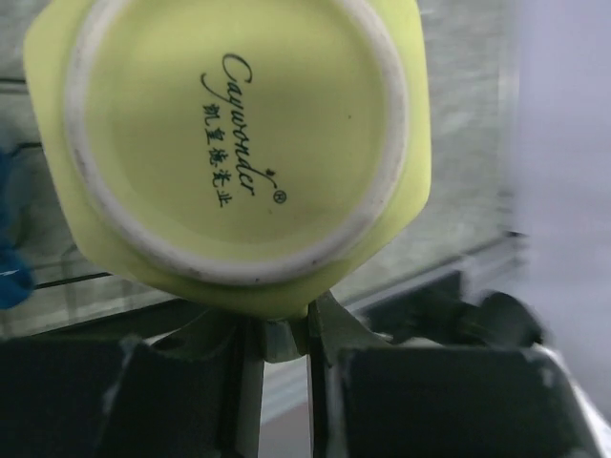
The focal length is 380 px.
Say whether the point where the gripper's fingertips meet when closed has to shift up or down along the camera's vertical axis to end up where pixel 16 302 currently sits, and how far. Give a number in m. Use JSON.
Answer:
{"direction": "down", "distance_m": 0.022}

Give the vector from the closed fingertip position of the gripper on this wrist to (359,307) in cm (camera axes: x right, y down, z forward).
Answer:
(7.0, 7.1, 28.3)

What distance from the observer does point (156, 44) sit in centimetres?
7.1

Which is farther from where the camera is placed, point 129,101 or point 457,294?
point 457,294

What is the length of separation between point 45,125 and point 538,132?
70.8 cm

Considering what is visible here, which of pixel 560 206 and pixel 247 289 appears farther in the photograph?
pixel 560 206

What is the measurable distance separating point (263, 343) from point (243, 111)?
0.06 m

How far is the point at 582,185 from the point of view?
576 mm

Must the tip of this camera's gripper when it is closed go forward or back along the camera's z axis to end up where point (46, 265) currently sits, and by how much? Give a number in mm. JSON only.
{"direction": "forward", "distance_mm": 107}

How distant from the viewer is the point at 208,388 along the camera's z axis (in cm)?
5.1

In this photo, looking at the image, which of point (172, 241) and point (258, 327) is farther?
point (258, 327)

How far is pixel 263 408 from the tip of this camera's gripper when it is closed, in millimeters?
281

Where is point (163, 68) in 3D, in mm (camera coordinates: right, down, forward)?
(-27, -32, 72)

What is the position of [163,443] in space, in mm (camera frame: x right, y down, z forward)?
(-17, 25, 44)

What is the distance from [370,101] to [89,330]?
27.7cm

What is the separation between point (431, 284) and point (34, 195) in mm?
445

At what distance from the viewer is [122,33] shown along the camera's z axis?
6.9cm

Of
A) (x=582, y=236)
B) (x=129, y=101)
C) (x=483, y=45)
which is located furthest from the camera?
(x=582, y=236)

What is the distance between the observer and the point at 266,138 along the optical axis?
77mm

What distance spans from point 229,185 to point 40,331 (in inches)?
10.35

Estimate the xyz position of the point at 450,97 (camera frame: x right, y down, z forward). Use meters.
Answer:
(0.183, -0.167, 0.465)

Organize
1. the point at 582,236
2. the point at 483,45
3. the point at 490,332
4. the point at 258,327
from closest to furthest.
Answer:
1. the point at 258,327
2. the point at 490,332
3. the point at 483,45
4. the point at 582,236

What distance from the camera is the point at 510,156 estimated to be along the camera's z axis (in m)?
0.57

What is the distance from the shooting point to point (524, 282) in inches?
25.79

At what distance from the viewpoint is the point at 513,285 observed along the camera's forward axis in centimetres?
63.4

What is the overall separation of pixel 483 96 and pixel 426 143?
499 millimetres

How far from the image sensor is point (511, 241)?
0.61 m
